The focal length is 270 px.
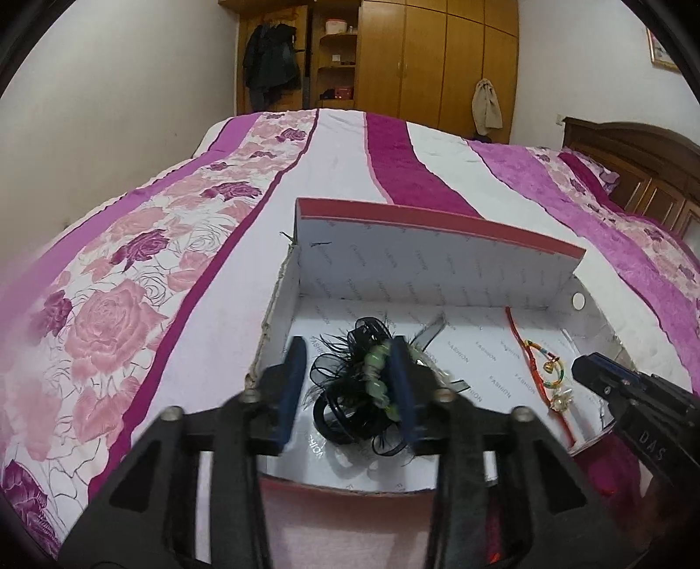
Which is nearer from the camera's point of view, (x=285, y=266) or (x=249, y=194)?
(x=285, y=266)

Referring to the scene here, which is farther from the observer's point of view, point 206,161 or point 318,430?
point 206,161

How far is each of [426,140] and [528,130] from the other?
1.729 meters

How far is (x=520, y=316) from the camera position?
224 mm

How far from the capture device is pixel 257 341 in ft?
0.589

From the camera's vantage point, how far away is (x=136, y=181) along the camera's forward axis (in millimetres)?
1298

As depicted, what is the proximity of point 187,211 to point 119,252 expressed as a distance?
0.126m

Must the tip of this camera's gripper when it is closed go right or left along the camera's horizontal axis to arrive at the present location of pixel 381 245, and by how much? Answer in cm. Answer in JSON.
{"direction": "right", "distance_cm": 2.7}

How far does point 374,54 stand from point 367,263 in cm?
248.8

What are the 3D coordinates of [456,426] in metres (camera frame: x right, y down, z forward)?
(0.030, 0.040, 0.061)

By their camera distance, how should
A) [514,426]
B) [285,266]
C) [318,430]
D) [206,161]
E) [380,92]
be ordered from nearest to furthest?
1. [514,426]
2. [318,430]
3. [285,266]
4. [206,161]
5. [380,92]

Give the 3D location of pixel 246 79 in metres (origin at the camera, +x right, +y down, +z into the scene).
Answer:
(-1.057, -2.126, 2.147)

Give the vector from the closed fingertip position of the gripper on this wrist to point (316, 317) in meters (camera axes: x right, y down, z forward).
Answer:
(-0.023, -0.005, 0.077)

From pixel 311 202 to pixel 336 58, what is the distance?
293.0cm

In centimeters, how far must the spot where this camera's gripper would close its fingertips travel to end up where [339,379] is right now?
2.0

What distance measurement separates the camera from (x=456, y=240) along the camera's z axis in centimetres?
19.2

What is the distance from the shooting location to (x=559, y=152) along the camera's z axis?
1.109 meters

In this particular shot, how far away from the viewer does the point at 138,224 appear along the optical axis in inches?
12.57

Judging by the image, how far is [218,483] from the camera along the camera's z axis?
4.2 centimetres

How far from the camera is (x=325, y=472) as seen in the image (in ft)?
0.371

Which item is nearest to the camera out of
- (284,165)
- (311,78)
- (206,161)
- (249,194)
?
(249,194)

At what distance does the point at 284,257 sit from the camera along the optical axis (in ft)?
0.880

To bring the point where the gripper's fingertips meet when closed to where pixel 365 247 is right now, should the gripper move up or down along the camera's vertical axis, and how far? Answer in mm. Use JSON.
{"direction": "up", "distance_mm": 58}

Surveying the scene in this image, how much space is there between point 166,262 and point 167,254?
1.6cm

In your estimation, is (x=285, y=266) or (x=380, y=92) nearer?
(x=285, y=266)

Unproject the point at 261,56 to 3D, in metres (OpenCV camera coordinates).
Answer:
(-0.851, -2.248, 1.926)

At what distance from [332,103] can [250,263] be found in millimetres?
2577
